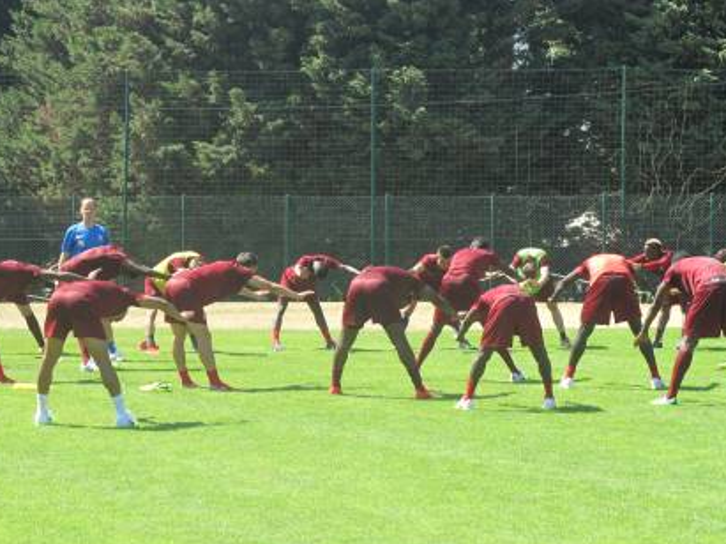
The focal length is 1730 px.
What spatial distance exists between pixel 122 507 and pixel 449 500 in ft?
7.92

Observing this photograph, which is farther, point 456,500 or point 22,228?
point 22,228

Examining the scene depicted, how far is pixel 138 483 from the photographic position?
1376cm

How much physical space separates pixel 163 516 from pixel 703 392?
10108mm

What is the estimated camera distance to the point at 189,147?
153ft

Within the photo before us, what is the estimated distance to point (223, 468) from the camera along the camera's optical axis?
1452 centimetres

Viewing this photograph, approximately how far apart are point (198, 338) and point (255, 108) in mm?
25414

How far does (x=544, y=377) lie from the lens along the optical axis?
18.6 metres

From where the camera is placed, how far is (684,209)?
41.2 m

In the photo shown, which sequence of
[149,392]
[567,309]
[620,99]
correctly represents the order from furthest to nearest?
1. [620,99]
2. [567,309]
3. [149,392]

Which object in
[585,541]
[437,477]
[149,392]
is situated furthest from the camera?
[149,392]

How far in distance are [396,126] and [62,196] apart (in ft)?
32.0

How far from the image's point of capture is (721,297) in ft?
62.5

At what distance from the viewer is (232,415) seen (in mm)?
18374

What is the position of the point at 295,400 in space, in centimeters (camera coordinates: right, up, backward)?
(-77, -147, -1989)

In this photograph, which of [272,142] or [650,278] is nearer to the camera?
[650,278]

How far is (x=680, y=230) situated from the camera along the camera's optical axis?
4107 cm

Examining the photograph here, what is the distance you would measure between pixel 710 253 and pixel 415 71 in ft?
30.7

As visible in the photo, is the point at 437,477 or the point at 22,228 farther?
the point at 22,228

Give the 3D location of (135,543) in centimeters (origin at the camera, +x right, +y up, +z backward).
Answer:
(-148, -176, -1126)

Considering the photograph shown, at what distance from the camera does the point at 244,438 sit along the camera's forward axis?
54.0ft

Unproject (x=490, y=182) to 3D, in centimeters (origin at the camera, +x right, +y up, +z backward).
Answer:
(329, 231, -4484)

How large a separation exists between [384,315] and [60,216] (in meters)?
23.6
